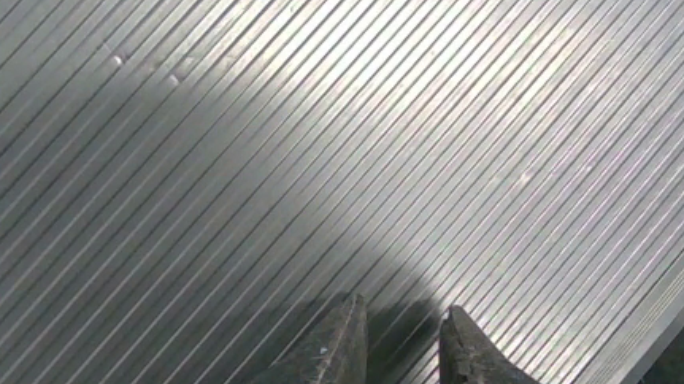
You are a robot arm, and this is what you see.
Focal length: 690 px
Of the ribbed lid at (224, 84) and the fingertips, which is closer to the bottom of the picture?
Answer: the fingertips
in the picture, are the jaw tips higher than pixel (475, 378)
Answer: yes
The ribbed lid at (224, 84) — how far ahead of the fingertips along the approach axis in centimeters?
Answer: 2.7
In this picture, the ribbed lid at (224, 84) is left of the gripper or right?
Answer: left
